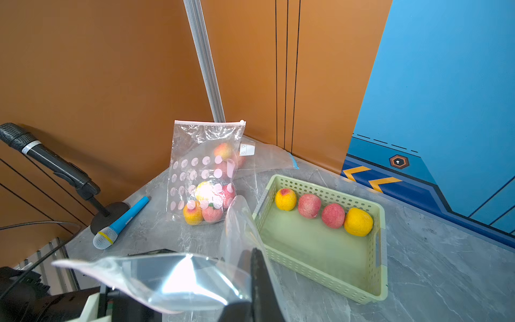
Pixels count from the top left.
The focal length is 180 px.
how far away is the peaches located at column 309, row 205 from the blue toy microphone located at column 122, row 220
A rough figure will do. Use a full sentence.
The distance separating the blue toy microphone located at column 122, row 220 and the peaches is roughly 0.57 m.
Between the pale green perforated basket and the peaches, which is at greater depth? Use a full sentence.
Seen from the camera, of the pale green perforated basket and the peaches the further one is the peaches.
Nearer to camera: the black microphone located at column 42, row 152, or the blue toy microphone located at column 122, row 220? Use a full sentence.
Of the black microphone located at column 42, row 152 and the blue toy microphone located at column 122, row 220, the camera is closer to the black microphone.
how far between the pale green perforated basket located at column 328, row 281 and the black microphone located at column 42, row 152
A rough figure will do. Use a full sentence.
As the crow flies, the pale green perforated basket to the black microphone located at column 42, row 152 is 0.72 m.
